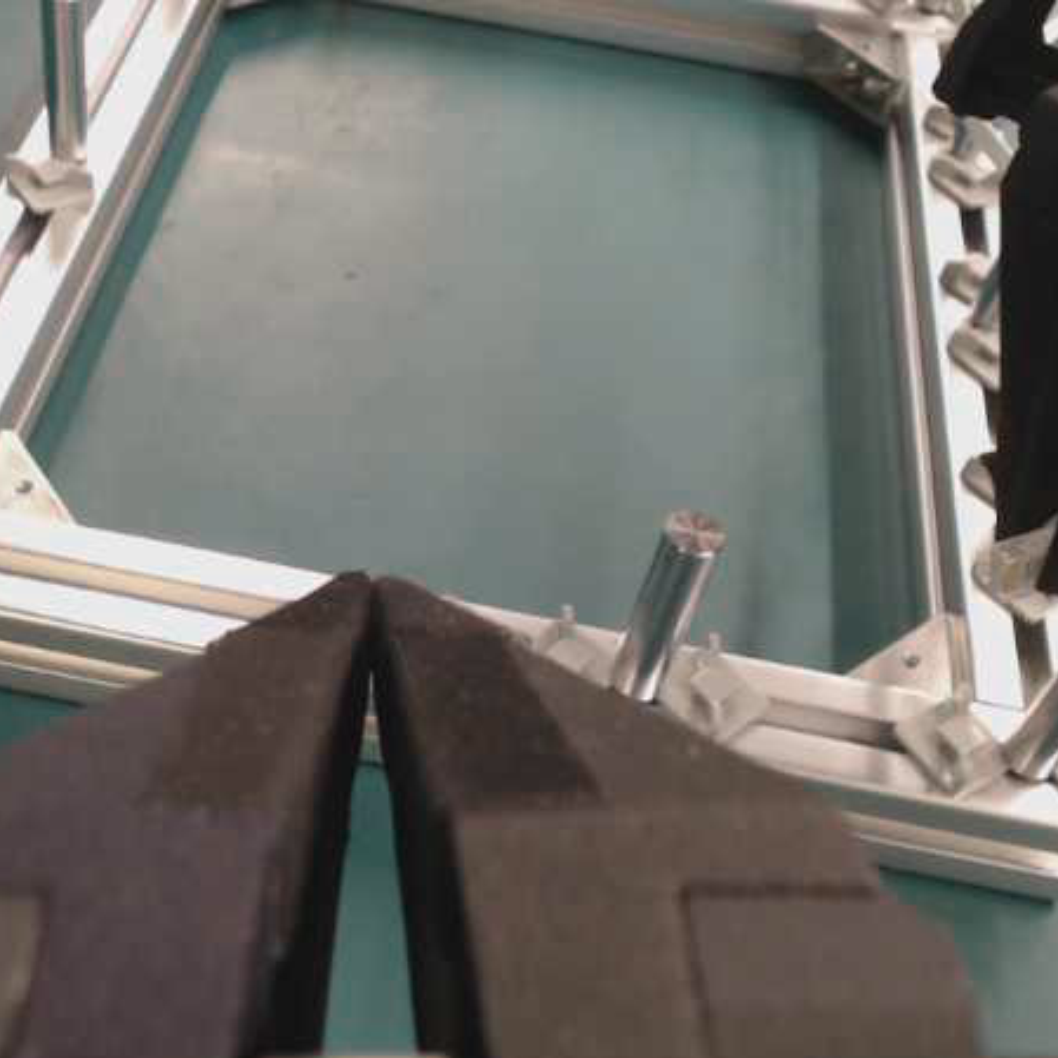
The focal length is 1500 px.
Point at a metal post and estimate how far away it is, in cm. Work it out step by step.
Location: (689, 547)
Edge pixels: (638, 594), (693, 616)
Span in the image = √((693 - 638)² + (616 - 594)²) = 59 px
True span ≈ 1.2 cm
Depth = focal length × true span / span in the image = 1500 × 1.2 / 59 = 30.5 cm
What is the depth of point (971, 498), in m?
0.387
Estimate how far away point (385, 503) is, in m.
0.402
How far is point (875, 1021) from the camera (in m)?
0.068
